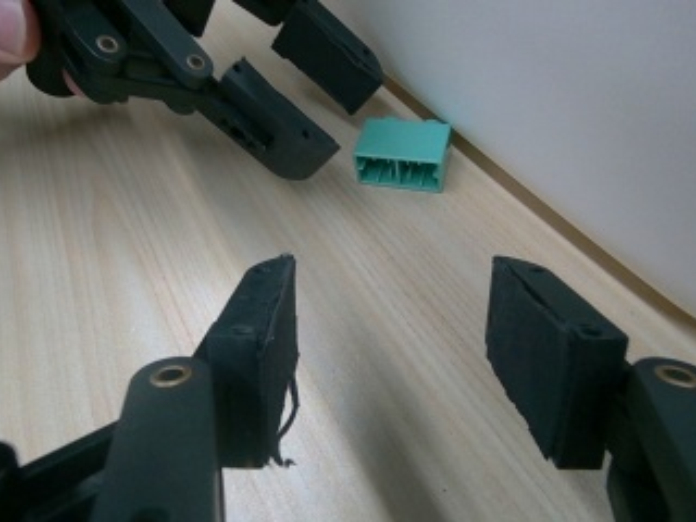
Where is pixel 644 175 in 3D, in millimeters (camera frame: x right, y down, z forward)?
(68, -20, 108)

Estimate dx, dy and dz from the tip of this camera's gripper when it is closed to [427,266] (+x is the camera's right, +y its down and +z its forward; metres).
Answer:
(0.016, -0.005, 0.042)

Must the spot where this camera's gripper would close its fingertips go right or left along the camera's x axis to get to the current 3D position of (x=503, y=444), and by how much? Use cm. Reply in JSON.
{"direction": "right", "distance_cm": 3.0}

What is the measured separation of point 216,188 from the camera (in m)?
0.19

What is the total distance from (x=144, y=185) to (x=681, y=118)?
0.604 feet

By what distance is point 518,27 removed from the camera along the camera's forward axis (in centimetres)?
11.7

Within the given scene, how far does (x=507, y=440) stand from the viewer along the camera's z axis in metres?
0.12

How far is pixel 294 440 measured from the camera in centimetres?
13.0

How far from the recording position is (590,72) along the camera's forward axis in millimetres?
105

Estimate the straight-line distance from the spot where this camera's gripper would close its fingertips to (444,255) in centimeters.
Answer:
4.9

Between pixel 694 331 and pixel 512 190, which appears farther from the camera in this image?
pixel 512 190

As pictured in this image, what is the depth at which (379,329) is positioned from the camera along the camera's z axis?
145 millimetres

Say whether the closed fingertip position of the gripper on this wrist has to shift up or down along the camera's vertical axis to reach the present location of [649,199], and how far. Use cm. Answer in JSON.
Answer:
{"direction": "up", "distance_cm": 2.1}

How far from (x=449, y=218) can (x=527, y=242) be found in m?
0.03

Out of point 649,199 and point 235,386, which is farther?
point 649,199

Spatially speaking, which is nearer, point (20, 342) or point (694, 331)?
point (694, 331)

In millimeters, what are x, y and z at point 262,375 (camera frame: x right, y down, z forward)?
(-12, 15, 64)

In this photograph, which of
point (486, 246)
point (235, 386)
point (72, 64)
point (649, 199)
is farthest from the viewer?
point (486, 246)

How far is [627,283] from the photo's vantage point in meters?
0.14

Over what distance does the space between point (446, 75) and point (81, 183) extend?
158 millimetres

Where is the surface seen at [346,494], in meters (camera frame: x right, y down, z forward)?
(0.000, 0.060, 0.120)

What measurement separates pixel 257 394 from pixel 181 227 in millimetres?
130

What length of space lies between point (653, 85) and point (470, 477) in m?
0.10

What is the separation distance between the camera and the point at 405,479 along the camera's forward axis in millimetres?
120

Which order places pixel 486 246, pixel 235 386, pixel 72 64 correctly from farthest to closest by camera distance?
pixel 486 246
pixel 72 64
pixel 235 386

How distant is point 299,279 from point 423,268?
0.04 m

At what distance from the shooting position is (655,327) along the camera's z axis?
0.13 metres
